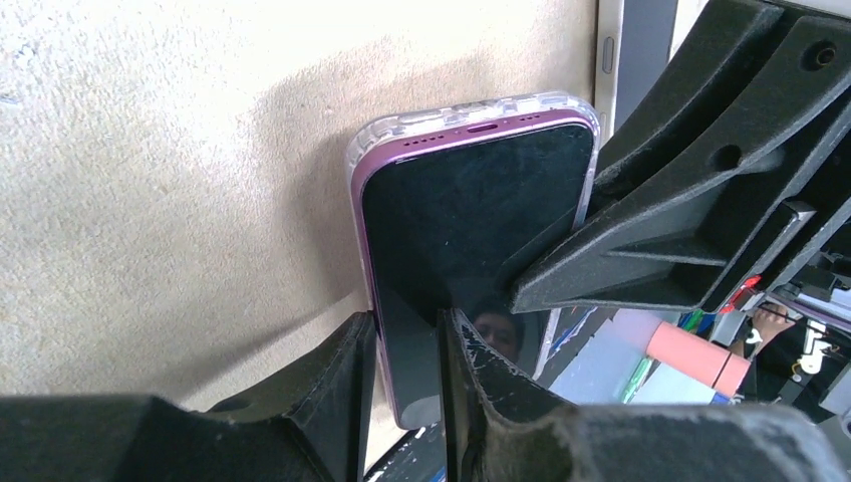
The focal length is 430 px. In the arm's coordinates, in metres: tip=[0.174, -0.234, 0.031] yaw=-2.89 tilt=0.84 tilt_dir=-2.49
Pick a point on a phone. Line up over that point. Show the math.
Phone: pixel (471, 173)
Spot straight below the gripper: (409, 317)
Gap right in the image ~ 0.009 m
Gap up in the image ~ 0.055 m
Image right, in the arm's axes = (cos(yaw), sin(yaw)) = (cos(-2.89), sin(-2.89)) = (-0.969, -0.249)
Image up, in the arm's axes = (-sin(yaw), cos(yaw)) = (0.249, -0.969)
Move = gap right * image right + gap up * image up = 0.009 * (-0.969, -0.249) + 0.055 * (0.249, -0.969) = (0.005, -0.056) m
New position = tip + move = (0.174, -0.234) + (0.005, -0.056) = (0.179, -0.290) m
Distance to move = sqrt(0.005**2 + (-0.056)**2) = 0.056 m
Lined up already (within 0.02 m)? 0.056 >= 0.02, so no
